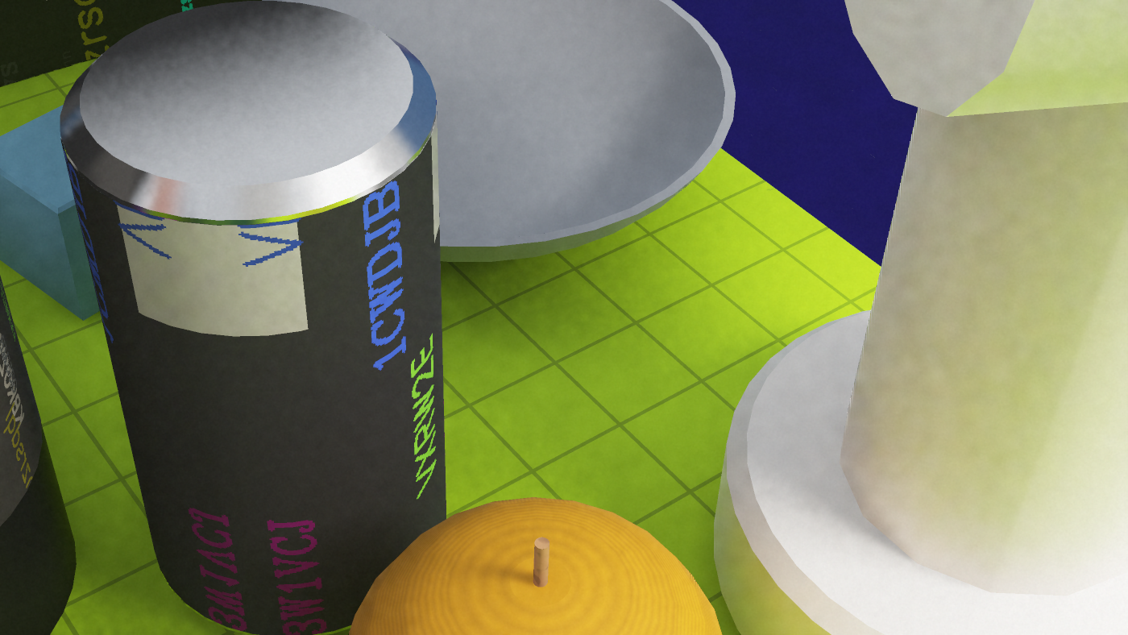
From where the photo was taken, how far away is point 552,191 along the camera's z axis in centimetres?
44.2

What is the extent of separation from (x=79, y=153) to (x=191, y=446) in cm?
6.1

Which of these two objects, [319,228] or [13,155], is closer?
[319,228]

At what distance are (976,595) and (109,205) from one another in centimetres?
18.0

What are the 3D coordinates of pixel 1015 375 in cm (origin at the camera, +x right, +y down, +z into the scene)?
(7.9, 1.0, 26.6)

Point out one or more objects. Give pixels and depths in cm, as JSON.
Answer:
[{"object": "can", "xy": [268, 300], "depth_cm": 25.9}]

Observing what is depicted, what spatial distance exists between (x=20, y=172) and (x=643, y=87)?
185 mm

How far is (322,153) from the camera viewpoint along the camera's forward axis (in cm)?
25.4

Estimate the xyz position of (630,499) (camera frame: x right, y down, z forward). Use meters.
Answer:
(0.016, 0.043, 0.361)

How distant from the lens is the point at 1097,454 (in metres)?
0.273

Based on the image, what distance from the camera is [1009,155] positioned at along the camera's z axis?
24.3 cm

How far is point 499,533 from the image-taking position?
26.8cm

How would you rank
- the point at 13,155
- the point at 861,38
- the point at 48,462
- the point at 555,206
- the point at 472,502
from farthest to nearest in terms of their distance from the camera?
the point at 555,206 > the point at 13,155 > the point at 472,502 > the point at 48,462 > the point at 861,38

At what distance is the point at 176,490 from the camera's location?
0.981 feet

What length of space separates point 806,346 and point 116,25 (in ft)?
0.860

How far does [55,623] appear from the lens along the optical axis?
0.329 m

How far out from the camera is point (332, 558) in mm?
309

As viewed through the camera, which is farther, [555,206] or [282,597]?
[555,206]
